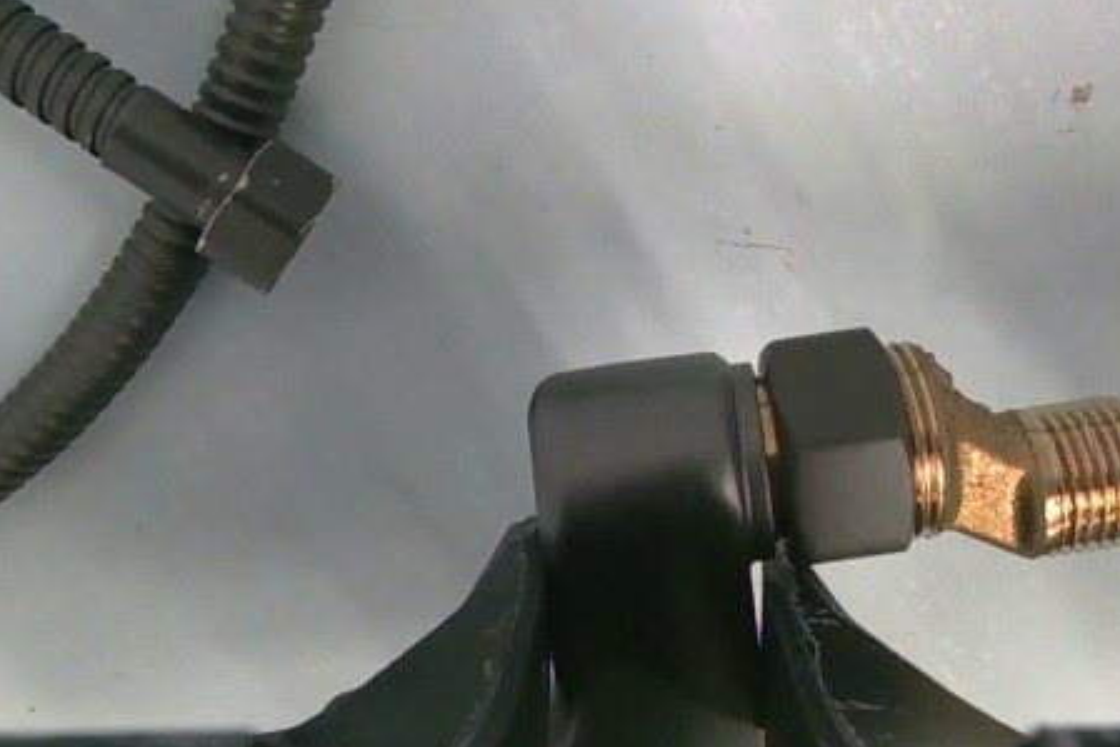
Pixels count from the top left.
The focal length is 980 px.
In the real world, how wide is the hex nut located at <843, 463> (inches)?
0.6 inches
Please compare the hex nut located at <843, 463> and the ribbed hose located at <133, 306> and say which is nearer to the camera.
the hex nut
The hex nut located at <843, 463>, length end to end (inches)?
1.0 inches
